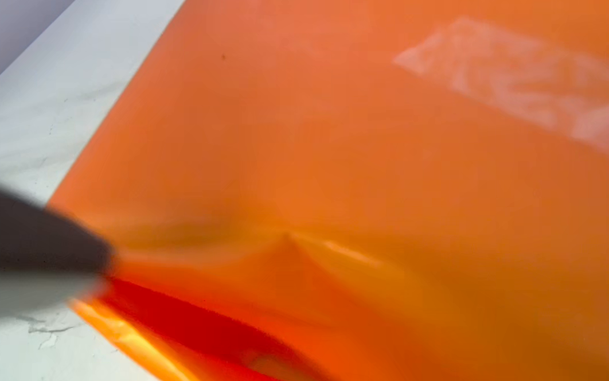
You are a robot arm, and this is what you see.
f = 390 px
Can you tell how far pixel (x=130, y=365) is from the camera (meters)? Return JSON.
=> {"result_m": 0.155}
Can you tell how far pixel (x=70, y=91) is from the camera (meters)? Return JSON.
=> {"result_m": 0.344}
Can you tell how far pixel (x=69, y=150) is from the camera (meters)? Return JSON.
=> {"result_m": 0.284}
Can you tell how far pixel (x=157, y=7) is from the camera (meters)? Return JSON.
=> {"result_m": 0.383}
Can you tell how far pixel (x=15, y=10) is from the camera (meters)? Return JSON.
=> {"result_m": 0.489}
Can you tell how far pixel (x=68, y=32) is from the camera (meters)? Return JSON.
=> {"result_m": 0.445}
